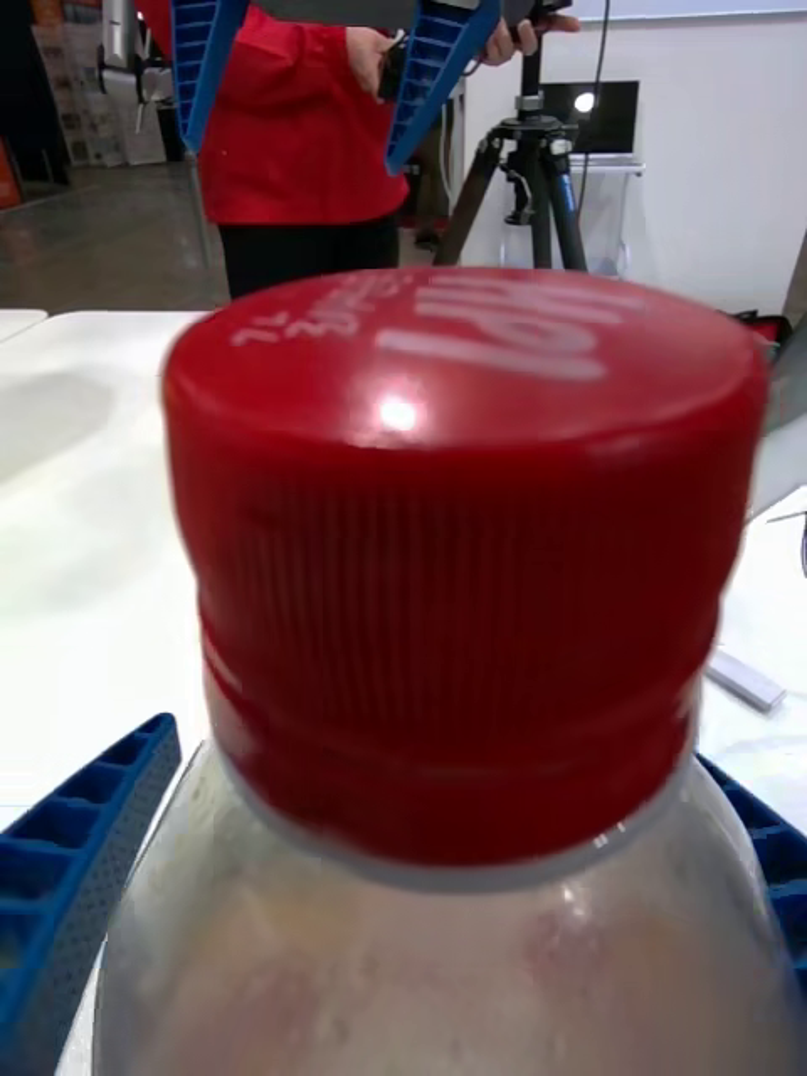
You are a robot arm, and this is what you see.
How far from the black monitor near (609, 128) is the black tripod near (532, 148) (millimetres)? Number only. 1255
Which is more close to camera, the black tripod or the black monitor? black tripod
